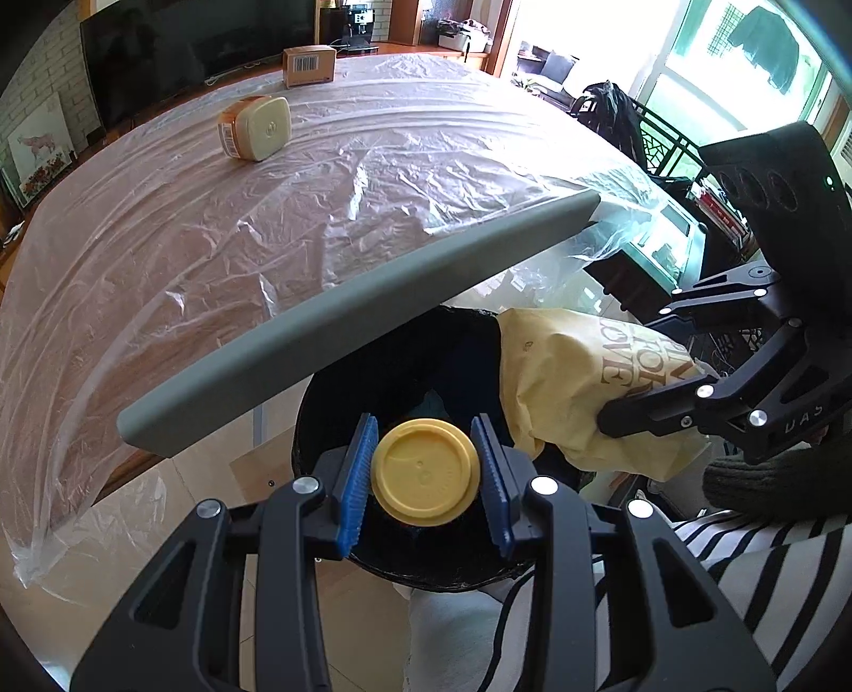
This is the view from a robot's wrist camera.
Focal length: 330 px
The round lid has a width of 33 millimeters.
Out of the beige rounded plastic container and the large worktop, the one further from the camera is the beige rounded plastic container.
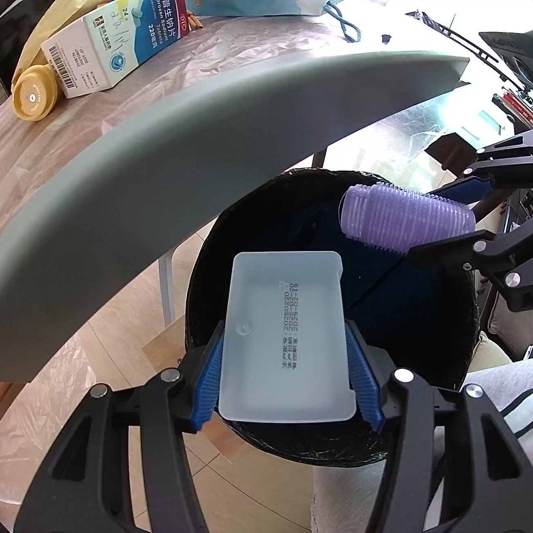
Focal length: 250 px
The translucent plastic box has a width of 49 millimeters.
Out of the black-lined bin and the translucent plastic box, the one further from the camera is the black-lined bin.
